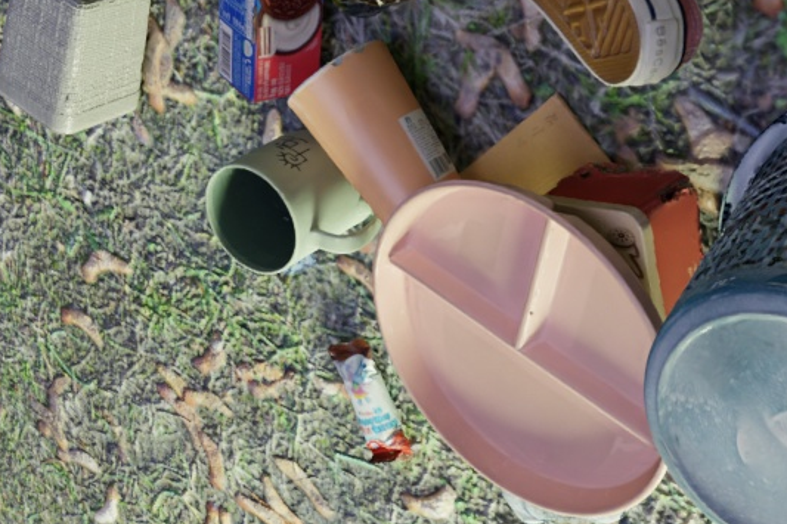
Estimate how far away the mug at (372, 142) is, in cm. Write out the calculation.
Endpoints: (328, 62), (416, 193)
Actual span ~ 10.6 cm
Apparent span = sqrt((416 - 328)**2 + (193 - 62)**2) = 158 px
Focal length ~ 1350 px
Distance = focal length * actual span / apparent span = 1350 * 10.6 / 158 = 90.6 cm
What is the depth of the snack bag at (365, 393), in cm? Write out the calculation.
Endpoints: (347, 341), (394, 460)
Actual span ~ 9.9 cm
Apparent span = sqrt((394 - 347)**2 + (460 - 341)**2) = 128 px
Distance = focal length * actual span / apparent span = 1350 * 9.9 / 128 = 104.4 cm
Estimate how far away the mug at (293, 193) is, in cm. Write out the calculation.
Endpoints: (265, 142), (347, 253)
Actual span ~ 9.7 cm
Apparent span = sqrt((347 - 265)**2 + (253 - 142)**2) = 138 px
Distance = focal length * actual span / apparent span = 1350 * 9.7 / 138 = 94.9 cm
